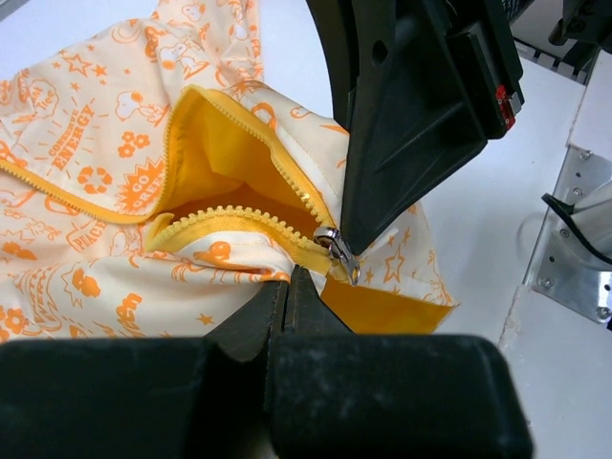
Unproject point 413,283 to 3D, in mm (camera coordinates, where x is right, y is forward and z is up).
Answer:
(68, 243, -34)

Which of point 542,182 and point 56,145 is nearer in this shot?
point 56,145

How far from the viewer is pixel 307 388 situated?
0.105ft

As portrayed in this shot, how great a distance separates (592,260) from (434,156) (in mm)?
321

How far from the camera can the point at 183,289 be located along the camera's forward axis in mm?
141

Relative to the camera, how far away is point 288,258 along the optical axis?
142mm

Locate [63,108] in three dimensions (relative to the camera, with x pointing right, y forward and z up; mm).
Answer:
(-260, 392, 129)

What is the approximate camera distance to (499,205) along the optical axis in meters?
0.421

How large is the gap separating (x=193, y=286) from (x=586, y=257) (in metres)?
0.415

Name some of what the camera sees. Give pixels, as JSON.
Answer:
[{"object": "teeth", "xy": [239, 211]}]

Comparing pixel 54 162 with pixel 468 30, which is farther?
pixel 54 162

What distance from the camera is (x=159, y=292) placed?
0.147m

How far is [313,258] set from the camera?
6.21 inches

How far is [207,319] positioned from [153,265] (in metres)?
0.029

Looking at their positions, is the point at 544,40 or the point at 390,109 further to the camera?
the point at 544,40

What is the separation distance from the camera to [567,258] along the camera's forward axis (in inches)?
15.49

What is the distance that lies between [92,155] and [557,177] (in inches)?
20.75

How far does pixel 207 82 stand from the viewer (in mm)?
400
